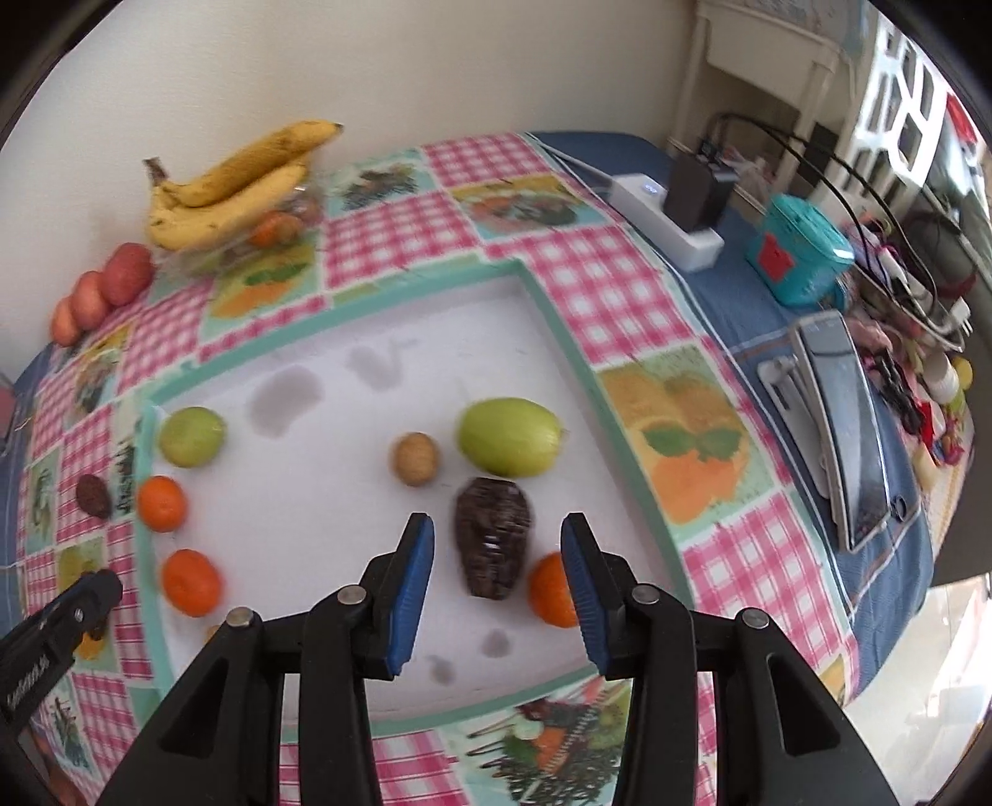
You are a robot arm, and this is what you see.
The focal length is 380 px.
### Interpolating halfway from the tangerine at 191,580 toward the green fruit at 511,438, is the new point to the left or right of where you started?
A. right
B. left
A. right

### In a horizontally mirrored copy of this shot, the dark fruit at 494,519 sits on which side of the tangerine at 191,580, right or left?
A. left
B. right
A. left

